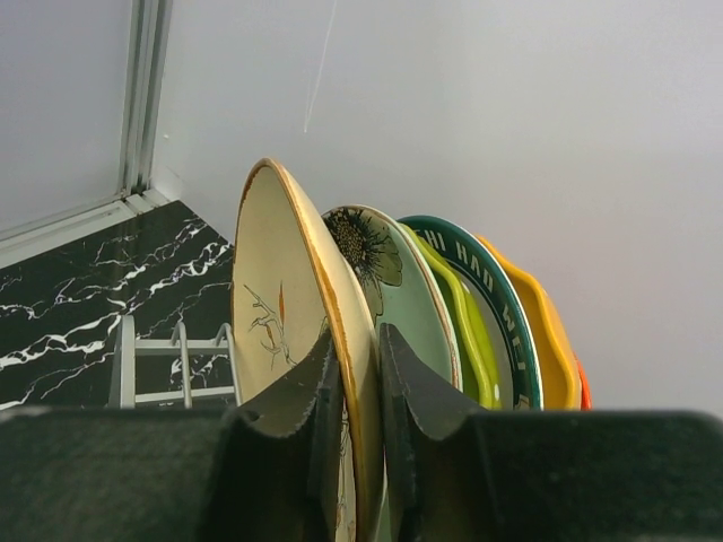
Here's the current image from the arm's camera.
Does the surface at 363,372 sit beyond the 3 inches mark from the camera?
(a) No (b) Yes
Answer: (b)
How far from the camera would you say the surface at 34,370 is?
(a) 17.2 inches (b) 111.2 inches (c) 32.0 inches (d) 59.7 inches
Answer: (a)
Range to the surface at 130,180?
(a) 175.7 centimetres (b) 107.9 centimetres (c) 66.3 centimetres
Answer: (c)
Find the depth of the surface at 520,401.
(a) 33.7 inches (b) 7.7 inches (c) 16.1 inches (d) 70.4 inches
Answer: (b)
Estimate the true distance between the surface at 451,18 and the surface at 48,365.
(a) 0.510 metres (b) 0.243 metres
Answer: (a)
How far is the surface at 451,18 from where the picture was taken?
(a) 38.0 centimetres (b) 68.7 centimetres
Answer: (a)
